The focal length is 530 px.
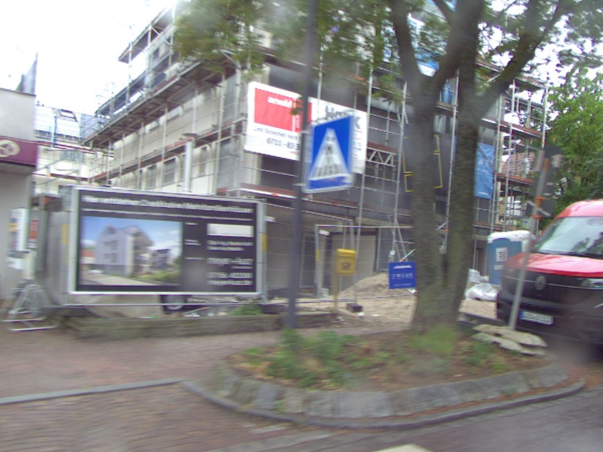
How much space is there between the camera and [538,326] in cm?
830

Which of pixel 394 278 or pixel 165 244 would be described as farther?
pixel 394 278

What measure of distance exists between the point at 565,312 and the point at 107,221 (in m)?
7.04

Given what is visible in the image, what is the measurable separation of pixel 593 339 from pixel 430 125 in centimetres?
369

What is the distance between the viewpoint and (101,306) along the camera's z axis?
8299 millimetres

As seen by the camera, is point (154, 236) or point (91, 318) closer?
point (91, 318)

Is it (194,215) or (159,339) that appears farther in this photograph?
(194,215)

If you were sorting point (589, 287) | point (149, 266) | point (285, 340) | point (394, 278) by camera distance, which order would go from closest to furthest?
point (285, 340), point (589, 287), point (149, 266), point (394, 278)

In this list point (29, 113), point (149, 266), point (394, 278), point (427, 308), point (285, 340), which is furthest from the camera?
point (394, 278)

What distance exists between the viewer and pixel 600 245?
8145 mm

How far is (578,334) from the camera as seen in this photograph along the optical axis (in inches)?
316

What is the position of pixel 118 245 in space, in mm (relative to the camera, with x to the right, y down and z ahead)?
(-2978, 303, 8416)

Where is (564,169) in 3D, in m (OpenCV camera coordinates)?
(11.66, -2.42, 25.23)

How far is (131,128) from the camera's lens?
92.5 ft

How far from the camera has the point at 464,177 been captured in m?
7.68

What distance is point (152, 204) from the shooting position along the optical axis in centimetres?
875

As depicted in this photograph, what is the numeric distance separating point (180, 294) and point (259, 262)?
195 cm

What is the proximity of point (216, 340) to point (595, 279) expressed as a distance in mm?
5422

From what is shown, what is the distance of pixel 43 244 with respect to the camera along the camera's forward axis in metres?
10.7

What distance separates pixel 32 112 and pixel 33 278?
3.66m

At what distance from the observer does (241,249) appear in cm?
952

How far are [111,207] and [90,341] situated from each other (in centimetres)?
222

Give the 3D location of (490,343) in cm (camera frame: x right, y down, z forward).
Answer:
(242, 146, 707)
